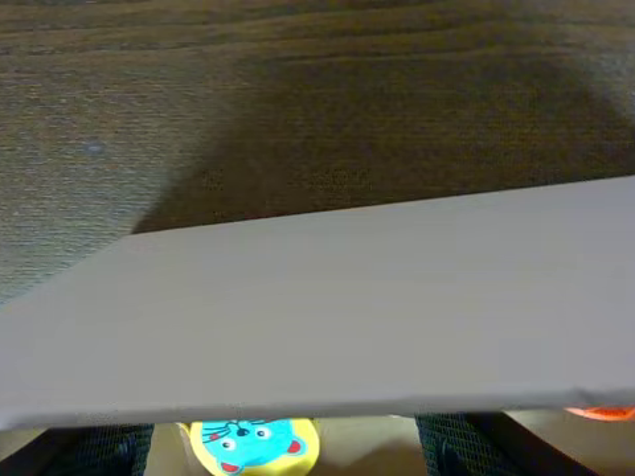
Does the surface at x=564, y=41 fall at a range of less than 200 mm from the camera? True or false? True
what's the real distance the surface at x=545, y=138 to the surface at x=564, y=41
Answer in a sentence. The distance separating the surface at x=545, y=138 and the surface at x=564, y=41 is roughly 28 mm.
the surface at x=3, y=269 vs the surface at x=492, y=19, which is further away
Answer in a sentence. Checking the surface at x=3, y=269 against the surface at x=492, y=19, the farther from the camera turns out to be the surface at x=3, y=269.
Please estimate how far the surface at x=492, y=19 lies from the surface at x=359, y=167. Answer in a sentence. The surface at x=492, y=19 and the surface at x=359, y=167 sit about 58 mm from each other.
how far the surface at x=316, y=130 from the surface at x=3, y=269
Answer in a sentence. distance from the surface at x=316, y=130 to the surface at x=3, y=269 is roughly 136 mm
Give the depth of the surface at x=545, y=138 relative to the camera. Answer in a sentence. Relative to the camera, the surface at x=545, y=138 sits at a depth of 138 mm.
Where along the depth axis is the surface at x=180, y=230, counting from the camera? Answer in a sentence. The distance from the camera to the surface at x=180, y=230 comes out to 149 mm.
